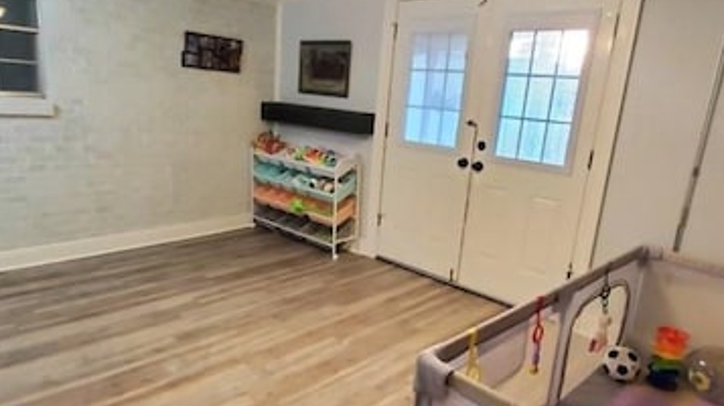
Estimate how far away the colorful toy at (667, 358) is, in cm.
279.7
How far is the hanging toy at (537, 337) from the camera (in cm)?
203.1
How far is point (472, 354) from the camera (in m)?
1.691
